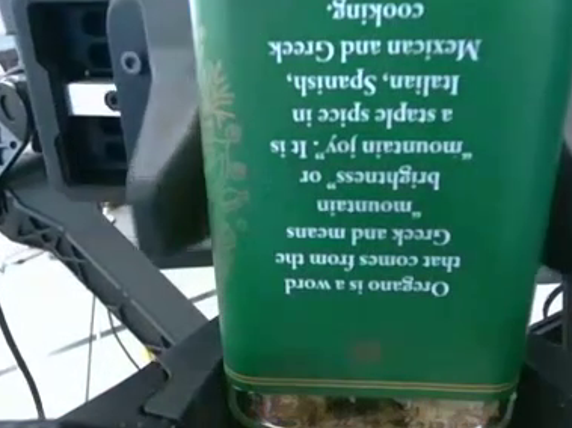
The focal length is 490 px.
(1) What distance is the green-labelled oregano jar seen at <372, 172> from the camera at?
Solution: 2.3 inches
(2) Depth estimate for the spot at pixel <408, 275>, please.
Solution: 2.4 inches
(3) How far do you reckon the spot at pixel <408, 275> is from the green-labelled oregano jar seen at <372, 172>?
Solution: 0.6 inches
